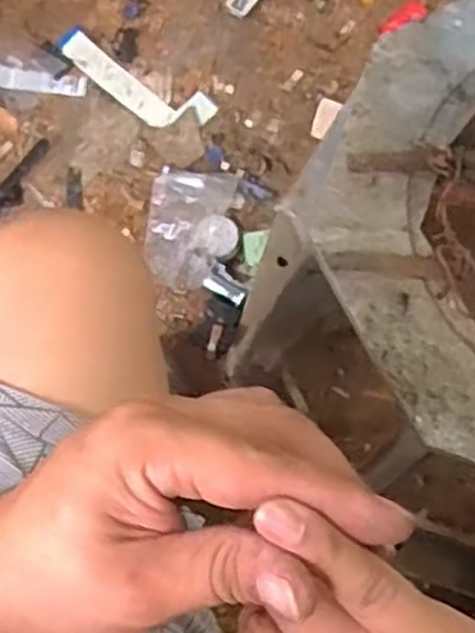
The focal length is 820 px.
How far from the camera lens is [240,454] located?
22.6 centimetres

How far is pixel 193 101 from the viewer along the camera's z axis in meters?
1.02

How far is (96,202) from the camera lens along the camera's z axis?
0.97 meters

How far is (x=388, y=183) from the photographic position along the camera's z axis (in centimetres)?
59.1

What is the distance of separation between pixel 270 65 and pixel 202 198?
205mm

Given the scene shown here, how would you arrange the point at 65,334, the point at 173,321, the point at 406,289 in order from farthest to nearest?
the point at 173,321, the point at 406,289, the point at 65,334

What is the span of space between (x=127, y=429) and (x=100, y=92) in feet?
2.79

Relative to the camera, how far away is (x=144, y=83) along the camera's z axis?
1.02 meters

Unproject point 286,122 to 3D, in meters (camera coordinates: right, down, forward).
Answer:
(0.058, -0.232, 1.015)

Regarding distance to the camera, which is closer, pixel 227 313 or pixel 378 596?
pixel 378 596

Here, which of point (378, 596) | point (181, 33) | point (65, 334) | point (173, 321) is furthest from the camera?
point (181, 33)

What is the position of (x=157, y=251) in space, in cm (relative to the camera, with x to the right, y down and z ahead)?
(-9.3, -7.5, 95.5)

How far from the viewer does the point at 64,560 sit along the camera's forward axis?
22.7 cm

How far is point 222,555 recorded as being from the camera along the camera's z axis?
227 mm

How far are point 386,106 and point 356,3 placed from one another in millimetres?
539

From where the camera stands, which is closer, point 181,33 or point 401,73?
point 401,73

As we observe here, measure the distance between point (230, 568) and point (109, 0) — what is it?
3.185ft

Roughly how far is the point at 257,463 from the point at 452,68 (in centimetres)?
47.6

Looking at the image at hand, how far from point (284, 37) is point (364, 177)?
53.5 centimetres

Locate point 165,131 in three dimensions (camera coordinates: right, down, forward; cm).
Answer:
(-8.7, -22.1, 100.2)

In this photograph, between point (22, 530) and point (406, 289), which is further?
point (406, 289)

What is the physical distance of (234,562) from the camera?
0.23 metres

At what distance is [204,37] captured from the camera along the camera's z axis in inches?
41.43
